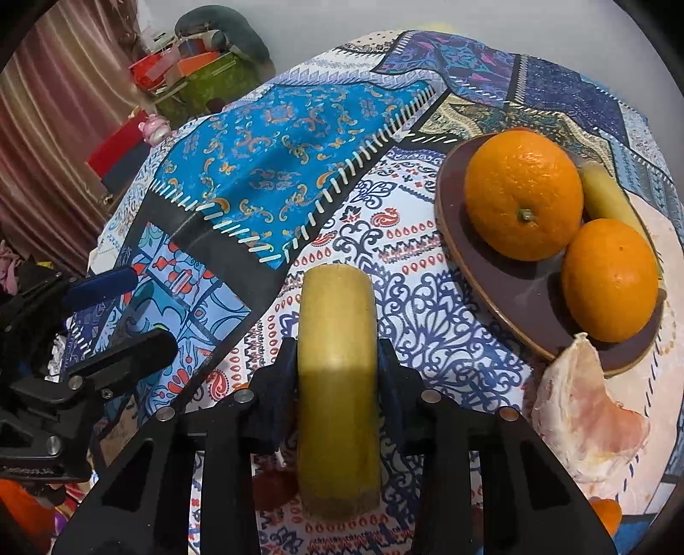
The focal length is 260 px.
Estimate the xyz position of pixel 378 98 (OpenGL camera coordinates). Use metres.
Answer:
(0.051, 0.209, -0.244)

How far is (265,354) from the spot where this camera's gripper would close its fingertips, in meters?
0.039

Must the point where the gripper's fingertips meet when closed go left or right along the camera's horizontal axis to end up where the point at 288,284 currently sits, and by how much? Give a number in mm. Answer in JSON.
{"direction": "left", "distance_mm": 27}

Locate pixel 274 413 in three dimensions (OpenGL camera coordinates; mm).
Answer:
(-18, -40, -72)

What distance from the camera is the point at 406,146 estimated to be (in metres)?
0.195

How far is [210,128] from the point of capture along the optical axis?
221 mm

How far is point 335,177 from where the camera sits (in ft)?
0.581

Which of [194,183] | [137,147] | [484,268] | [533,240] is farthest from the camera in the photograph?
[137,147]

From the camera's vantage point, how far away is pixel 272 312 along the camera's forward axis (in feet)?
0.495

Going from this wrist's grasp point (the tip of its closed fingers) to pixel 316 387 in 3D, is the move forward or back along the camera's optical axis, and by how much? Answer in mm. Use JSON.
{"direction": "back", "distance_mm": 36}

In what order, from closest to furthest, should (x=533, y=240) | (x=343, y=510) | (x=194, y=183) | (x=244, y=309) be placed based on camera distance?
(x=343, y=510) → (x=533, y=240) → (x=244, y=309) → (x=194, y=183)

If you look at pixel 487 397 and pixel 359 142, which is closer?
pixel 487 397

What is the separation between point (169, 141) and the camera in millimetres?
232

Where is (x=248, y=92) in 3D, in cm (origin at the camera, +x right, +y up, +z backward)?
(-47.5, 106.2, -113.1)

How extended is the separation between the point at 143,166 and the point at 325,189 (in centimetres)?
24.3

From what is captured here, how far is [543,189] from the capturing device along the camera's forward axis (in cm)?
8.2

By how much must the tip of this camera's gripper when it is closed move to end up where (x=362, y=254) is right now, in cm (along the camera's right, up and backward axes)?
(1.5, 5.3, -1.9)

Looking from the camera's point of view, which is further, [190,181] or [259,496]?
[190,181]

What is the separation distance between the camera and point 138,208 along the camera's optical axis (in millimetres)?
225

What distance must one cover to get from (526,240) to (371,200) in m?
0.098

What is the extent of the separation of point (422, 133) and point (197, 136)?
0.736ft

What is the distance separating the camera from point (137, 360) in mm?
80

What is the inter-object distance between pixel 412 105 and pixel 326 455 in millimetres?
278

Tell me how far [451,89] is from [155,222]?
1.215ft

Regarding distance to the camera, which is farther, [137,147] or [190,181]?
[137,147]

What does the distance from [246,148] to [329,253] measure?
0.137 meters

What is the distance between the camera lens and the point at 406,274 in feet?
0.451
